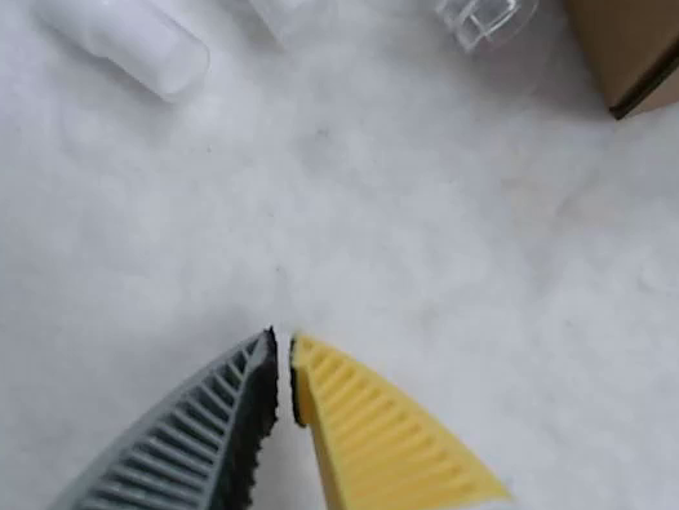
Looking through the camera, the spot at pixel column 603, row 506 is about 13.7 cm away.
distance from the spot at pixel column 315, row 146 to the spot at pixel column 377, row 149 is roughly 1.6 cm
Relative to the camera, the spot at pixel column 467, row 1 sits at a depth of 14.8 cm.
The depth of the spot at pixel column 544, row 478 is 13.9 cm.
The depth of the spot at pixel column 398, row 338 is 14.6 cm.
